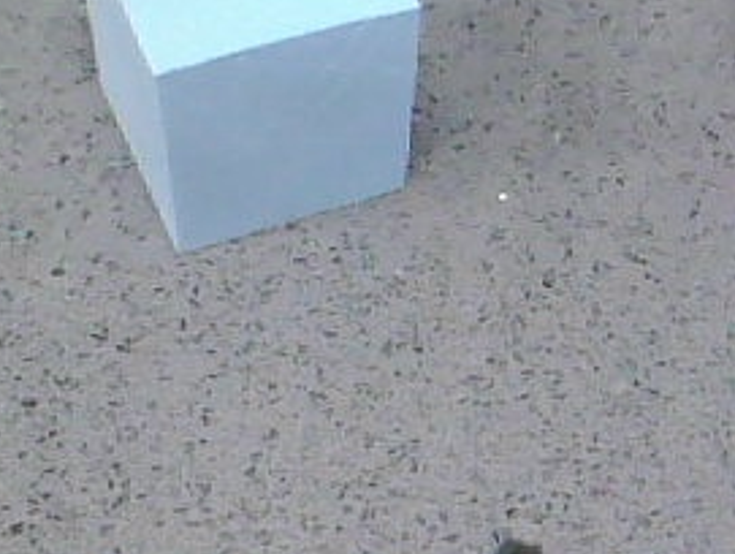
Which is the far one, the spot at pixel (305, 397) or the spot at pixel (720, 77)? Reply in plain English. Answer: My answer is the spot at pixel (720, 77).
What's the camera depth reading for the spot at pixel (36, 118)? Reply in plain English. Answer: Looks like 346 millimetres.
What is the depth value of the spot at pixel (313, 52)? Reply in plain English. Answer: I'd estimate 288 millimetres.
The spot at pixel (305, 397) to the spot at pixel (36, 118), how far? Reply in plain English. Answer: ~105 millimetres
